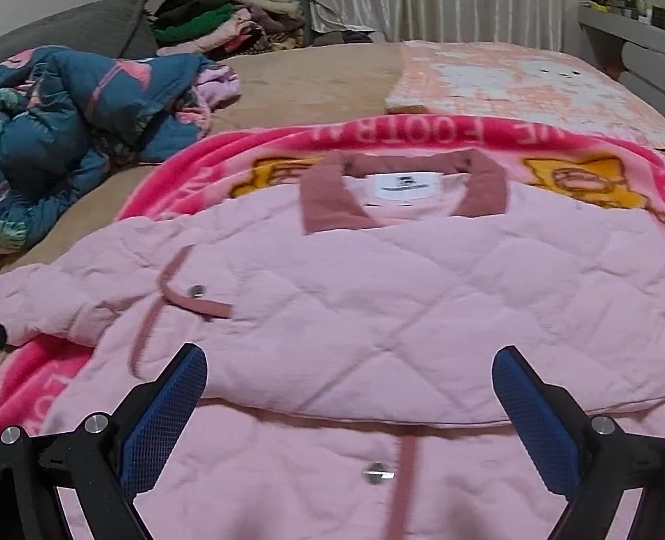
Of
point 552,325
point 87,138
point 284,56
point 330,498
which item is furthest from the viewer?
point 284,56

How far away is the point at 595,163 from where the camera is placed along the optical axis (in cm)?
40.0

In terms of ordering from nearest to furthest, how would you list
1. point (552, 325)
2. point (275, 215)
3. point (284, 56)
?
point (552, 325) < point (275, 215) < point (284, 56)

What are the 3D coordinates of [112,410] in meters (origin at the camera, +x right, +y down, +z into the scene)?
(-0.177, 0.115, 0.228)

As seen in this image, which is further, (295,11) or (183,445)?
(295,11)

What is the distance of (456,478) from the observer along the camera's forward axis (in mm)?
171

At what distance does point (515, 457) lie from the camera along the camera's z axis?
171mm

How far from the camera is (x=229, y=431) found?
0.708ft

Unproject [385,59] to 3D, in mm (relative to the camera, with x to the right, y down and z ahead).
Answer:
(176, -721, 1050)

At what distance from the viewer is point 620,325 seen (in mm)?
187

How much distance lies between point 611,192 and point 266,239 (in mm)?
447

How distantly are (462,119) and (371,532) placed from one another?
1.748 ft

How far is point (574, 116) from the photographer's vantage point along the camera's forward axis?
0.558 m

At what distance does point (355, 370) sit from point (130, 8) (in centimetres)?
219.8

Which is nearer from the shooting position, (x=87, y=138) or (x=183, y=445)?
(x=183, y=445)

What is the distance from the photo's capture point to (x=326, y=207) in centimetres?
36.5

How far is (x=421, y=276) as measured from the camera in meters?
0.248

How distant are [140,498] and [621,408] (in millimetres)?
326

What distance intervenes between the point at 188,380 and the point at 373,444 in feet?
0.459

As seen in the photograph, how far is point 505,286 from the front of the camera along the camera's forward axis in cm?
23.3

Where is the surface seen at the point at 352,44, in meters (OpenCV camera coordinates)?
(0.076, -0.982, 1.321)

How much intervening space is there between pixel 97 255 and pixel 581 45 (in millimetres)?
3060

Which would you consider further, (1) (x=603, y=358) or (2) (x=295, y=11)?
(2) (x=295, y=11)
